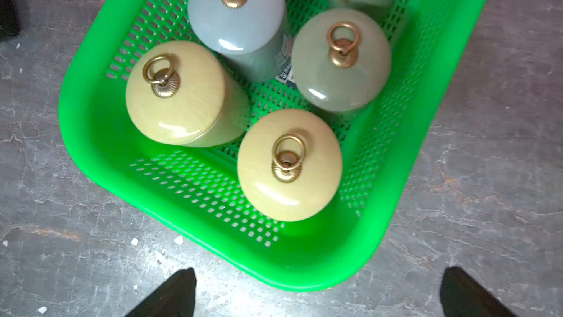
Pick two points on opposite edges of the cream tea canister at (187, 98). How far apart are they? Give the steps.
Actual size ~ 7.6 cm
Edge pixels: (145, 135), (223, 68)
Apparent size = sqrt((223 - 145)**2 + (135 - 68)**2) = 103 px
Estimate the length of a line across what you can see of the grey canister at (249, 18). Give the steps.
Actual size ~ 7.7 cm
Edge pixels: (191, 25), (285, 14)
Apparent size = sqrt((285 - 191)**2 + (25 - 14)**2) = 95 px
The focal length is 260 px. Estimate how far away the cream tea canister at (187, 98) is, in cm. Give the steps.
Depth = focal length * actual size / apparent size = 260 * 7.6 / 103 = 19.2 cm
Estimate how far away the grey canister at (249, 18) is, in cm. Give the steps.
Depth = focal length * actual size / apparent size = 260 * 7.7 / 95 = 21.1 cm
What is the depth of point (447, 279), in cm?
9.1
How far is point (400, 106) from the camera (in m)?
0.217
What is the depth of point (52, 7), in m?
0.311
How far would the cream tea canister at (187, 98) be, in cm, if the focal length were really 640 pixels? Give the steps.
Depth = focal length * actual size / apparent size = 640 * 7.6 / 103 = 47.2 cm
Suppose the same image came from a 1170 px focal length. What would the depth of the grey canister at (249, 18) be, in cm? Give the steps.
Depth = focal length * actual size / apparent size = 1170 * 7.7 / 95 = 94.8 cm
